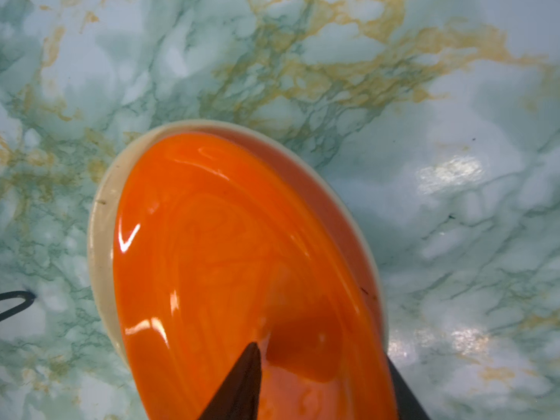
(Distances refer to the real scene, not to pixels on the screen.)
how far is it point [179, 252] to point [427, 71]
125 mm

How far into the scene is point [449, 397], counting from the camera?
111 mm

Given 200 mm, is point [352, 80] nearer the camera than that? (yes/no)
Yes

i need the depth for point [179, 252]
123 mm

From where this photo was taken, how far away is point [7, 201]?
206 mm

